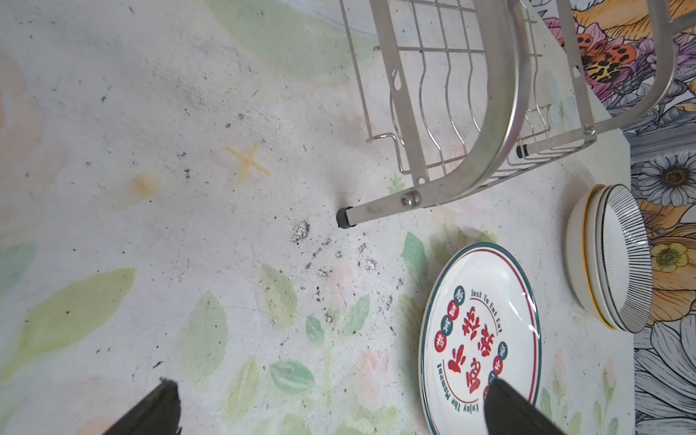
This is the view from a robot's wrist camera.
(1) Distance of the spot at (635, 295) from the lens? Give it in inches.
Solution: 20.2
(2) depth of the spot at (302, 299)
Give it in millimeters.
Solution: 223
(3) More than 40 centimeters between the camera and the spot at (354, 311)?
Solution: No.
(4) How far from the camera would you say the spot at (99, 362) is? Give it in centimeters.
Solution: 15.4
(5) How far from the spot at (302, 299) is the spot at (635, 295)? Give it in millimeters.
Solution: 570
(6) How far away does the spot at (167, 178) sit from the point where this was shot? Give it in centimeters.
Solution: 18.1
